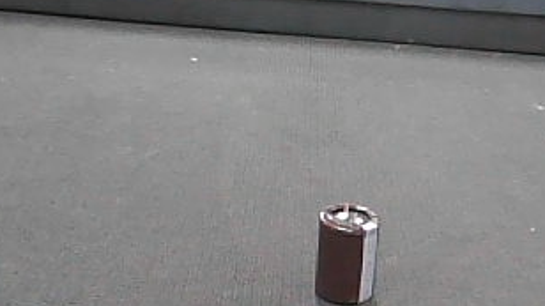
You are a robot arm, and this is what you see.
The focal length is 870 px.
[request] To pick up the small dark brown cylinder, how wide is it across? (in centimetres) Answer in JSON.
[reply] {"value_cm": 3}
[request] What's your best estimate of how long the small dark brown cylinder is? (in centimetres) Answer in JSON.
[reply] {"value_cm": 5}
